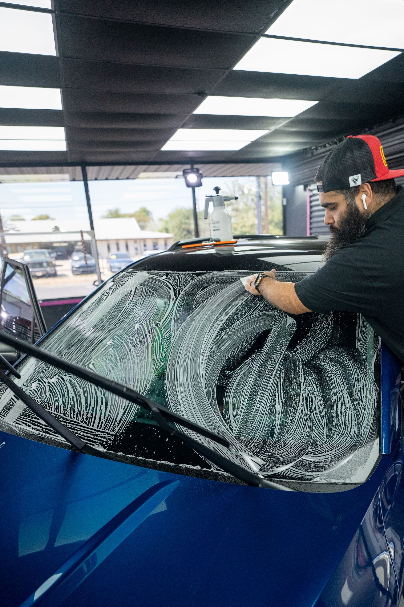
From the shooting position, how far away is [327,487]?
27.8 inches

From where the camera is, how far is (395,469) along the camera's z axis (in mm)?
772

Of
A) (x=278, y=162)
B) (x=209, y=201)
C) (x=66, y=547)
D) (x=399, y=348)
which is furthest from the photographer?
(x=278, y=162)

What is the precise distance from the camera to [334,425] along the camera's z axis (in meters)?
0.81

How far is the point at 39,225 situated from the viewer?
6.77m

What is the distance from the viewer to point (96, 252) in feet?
22.6

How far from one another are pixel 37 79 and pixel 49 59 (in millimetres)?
346

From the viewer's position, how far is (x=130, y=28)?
2305mm

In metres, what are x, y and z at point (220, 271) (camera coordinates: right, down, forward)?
(0.06, -0.10, 1.16)

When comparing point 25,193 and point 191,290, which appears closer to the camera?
point 191,290

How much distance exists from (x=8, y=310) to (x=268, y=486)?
2.06 metres

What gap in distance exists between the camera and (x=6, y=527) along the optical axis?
0.63 meters

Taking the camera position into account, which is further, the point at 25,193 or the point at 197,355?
the point at 25,193

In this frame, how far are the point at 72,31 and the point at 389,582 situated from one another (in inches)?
116

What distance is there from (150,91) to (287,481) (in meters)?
3.44

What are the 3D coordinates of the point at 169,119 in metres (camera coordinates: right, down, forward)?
(-0.36, -2.04, 4.13)

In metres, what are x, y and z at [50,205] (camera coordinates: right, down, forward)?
(-2.79, -1.79, 6.83)

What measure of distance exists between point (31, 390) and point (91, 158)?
573 cm

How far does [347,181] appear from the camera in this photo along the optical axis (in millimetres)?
1083

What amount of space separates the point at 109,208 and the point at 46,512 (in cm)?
679

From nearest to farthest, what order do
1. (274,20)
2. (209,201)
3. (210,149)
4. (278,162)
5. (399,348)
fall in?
(399,348), (209,201), (274,20), (210,149), (278,162)

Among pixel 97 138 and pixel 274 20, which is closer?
pixel 274 20

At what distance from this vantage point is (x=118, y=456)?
0.81m
